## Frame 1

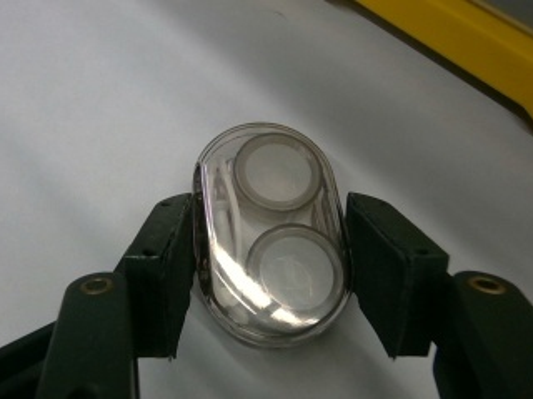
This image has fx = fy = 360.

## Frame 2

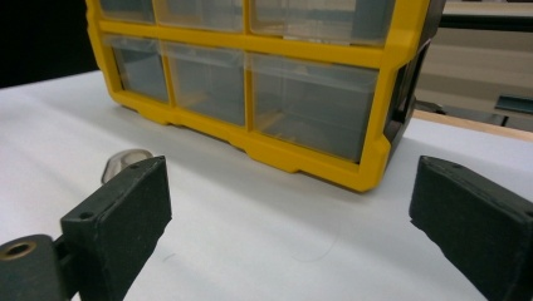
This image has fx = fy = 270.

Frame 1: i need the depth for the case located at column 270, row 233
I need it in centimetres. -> 9.5cm
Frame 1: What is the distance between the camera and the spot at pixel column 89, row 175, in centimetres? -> 11.3cm
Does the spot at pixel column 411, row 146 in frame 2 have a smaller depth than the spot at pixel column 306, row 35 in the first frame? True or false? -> False
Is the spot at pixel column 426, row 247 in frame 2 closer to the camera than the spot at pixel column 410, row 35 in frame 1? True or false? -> False
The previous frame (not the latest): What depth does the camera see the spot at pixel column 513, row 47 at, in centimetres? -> 12.3cm
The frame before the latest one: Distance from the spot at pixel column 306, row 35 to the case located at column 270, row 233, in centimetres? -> 9.3cm
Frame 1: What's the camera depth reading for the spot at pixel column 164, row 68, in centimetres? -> 13.4cm
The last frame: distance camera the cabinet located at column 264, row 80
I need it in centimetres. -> 24.8cm
